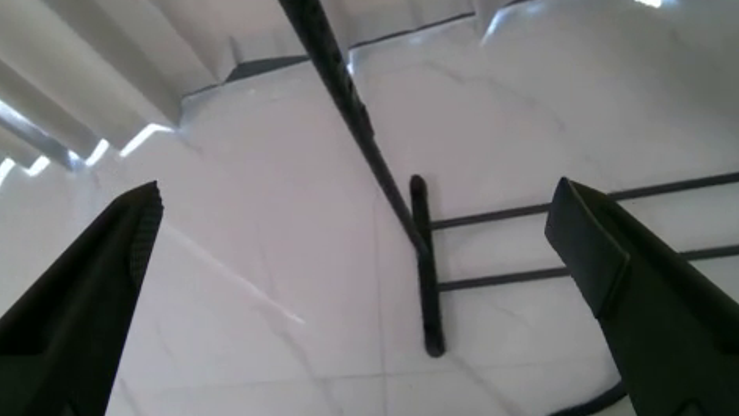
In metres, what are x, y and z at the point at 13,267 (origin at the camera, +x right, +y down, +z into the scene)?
(-1.009, 0.170, 1.341)

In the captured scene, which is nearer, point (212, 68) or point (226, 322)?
point (226, 322)

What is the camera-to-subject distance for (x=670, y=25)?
1183 millimetres

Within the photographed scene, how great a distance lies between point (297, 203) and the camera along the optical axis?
1.221 metres

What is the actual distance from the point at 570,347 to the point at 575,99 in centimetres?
54.1

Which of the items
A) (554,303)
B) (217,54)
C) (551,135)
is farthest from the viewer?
(217,54)

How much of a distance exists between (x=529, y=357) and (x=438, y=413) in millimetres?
194

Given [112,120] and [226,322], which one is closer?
[226,322]

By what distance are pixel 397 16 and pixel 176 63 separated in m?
0.611

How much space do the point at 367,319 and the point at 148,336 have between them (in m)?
0.528

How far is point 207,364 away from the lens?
108.6 centimetres

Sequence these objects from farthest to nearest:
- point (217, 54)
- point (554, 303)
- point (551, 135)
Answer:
point (217, 54)
point (551, 135)
point (554, 303)

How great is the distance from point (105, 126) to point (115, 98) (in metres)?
0.109

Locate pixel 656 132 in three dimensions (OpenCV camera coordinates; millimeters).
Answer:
(575, -152, 1088)

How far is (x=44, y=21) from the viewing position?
3.549 ft

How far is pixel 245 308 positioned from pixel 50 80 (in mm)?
791

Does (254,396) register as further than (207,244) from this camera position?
No

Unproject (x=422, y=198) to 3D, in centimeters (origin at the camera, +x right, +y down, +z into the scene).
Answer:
(11.3, -2.1, 112.5)

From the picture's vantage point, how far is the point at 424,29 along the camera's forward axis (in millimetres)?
1361

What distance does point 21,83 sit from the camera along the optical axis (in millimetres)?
1240

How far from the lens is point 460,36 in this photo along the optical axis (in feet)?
4.343

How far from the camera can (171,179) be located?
134.6 cm

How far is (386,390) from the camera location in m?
0.983
